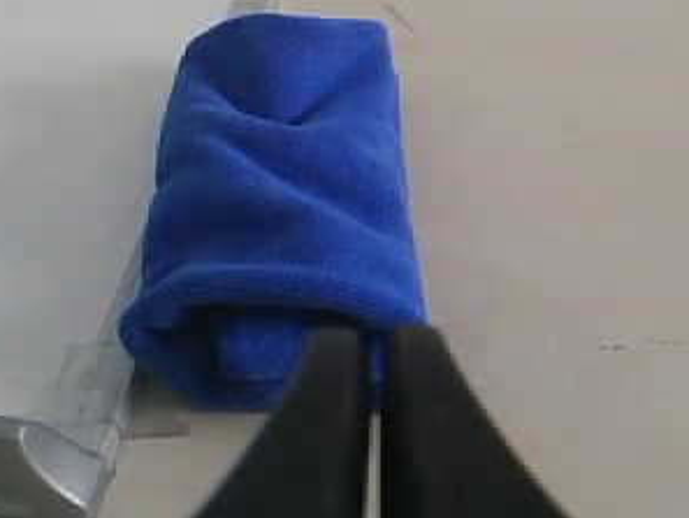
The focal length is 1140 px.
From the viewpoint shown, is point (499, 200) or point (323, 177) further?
point (499, 200)

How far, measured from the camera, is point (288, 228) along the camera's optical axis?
30.6cm

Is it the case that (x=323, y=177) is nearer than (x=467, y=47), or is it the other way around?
(x=323, y=177)

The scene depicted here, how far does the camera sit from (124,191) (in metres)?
0.396

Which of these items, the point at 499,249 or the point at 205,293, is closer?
the point at 205,293

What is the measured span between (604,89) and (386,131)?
0.417ft

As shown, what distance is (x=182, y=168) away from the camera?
0.331 m

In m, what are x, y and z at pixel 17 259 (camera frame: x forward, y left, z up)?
(0.375, 0.104, 0.001)

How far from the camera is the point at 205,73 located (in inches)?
14.40

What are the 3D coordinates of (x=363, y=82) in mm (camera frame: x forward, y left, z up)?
(369, -6, 57)

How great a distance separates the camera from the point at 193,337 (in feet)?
1.050

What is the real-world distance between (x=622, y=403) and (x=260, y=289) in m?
0.111

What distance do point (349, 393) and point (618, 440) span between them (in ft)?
0.769

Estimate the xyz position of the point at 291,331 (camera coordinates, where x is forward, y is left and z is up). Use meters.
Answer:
(0.308, 0.014, -0.019)

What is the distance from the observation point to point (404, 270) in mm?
311

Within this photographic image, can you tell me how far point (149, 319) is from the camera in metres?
0.309

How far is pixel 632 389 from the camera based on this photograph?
0.332 metres

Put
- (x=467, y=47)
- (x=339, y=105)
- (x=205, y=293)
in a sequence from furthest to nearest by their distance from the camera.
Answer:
1. (x=467, y=47)
2. (x=339, y=105)
3. (x=205, y=293)

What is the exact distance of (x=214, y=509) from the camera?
0.085 metres

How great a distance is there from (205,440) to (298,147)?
0.084m

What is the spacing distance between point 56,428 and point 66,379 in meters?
0.018

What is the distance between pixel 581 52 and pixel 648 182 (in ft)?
0.266

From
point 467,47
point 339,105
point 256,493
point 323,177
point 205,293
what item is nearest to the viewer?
point 256,493
